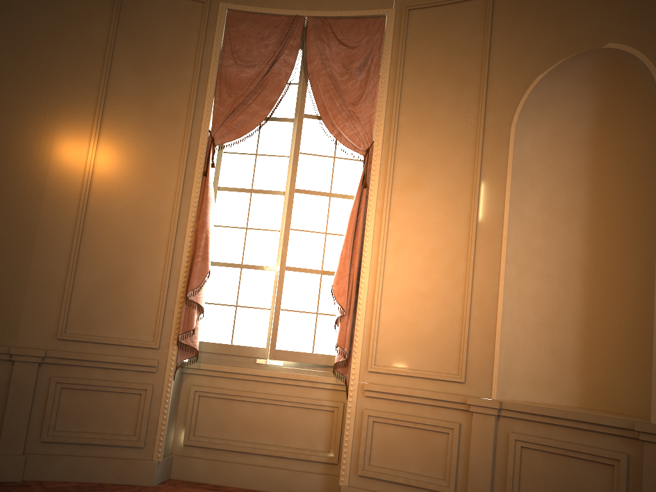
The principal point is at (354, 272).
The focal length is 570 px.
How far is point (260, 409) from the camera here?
436 centimetres

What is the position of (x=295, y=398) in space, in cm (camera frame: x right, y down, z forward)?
(-45, 96, 432)

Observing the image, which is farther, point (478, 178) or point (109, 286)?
point (109, 286)

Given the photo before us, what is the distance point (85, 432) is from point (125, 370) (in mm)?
499

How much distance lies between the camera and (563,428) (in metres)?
3.32

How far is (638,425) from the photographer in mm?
2960

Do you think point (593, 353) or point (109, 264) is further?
point (109, 264)

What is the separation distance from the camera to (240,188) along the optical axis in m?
4.63

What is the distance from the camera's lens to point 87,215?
4.19m

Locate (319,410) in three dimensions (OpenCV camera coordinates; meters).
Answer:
(-0.26, 1.05, 4.32)

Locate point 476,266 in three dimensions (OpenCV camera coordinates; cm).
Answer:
(83, -4, 383)

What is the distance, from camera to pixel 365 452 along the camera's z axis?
393cm

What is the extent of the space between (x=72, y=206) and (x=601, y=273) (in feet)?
12.3

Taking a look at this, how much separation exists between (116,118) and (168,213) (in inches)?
32.2

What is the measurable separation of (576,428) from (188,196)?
3.16m

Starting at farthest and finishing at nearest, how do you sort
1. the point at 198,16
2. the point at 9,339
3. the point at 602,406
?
the point at 198,16 → the point at 9,339 → the point at 602,406

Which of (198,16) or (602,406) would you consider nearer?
(602,406)

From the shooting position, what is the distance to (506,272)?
3730 millimetres

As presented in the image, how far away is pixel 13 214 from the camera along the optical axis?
4006 mm

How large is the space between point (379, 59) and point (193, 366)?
2.79m

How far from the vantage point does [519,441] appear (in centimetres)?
346

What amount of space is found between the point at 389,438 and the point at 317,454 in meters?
0.67

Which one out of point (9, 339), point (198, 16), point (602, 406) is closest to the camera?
point (602, 406)
